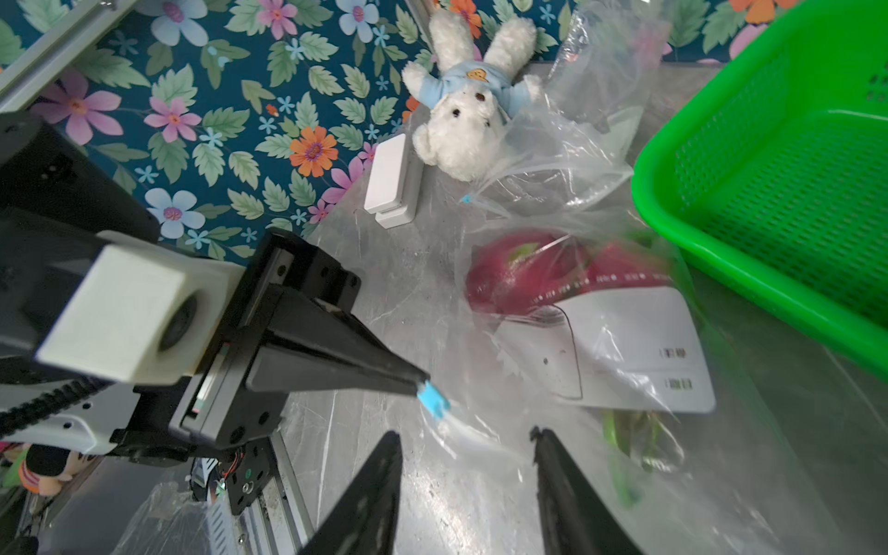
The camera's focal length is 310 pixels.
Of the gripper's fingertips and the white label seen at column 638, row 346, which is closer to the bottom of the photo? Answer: The gripper's fingertips are nearer the bottom of the photo than the white label seen at column 638, row 346.
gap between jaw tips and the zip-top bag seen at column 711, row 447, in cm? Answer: Something like 25 cm.
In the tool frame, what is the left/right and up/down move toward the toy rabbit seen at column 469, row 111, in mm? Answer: Aligning the claw with the toy rabbit seen at column 469, row 111 in the tool frame takes 15 mm to the right and 81 mm up.
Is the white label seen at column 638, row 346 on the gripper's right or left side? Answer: Easy: right.
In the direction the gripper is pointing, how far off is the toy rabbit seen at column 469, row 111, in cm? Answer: Close to 40 cm.
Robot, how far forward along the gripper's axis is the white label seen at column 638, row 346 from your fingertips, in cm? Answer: 9 cm along the approach axis.
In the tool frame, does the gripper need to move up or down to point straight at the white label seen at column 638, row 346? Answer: Move the gripper down.
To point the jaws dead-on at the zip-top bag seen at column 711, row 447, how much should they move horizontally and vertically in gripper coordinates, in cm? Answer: Go 19 cm to the right and 13 cm down.
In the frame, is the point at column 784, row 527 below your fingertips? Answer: Yes.
